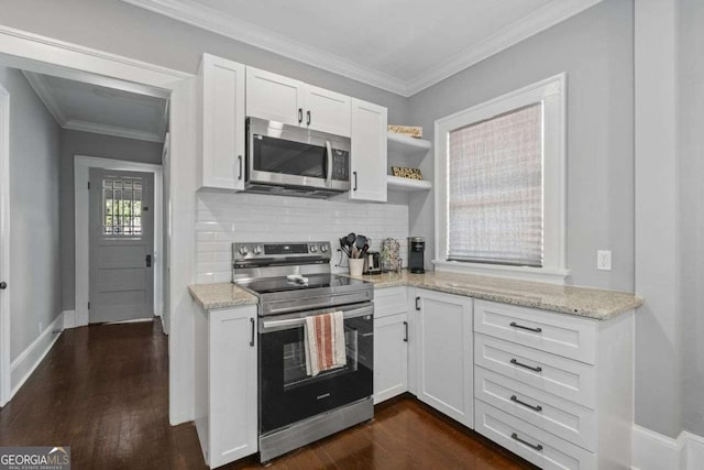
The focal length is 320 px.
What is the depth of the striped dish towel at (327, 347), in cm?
195.7
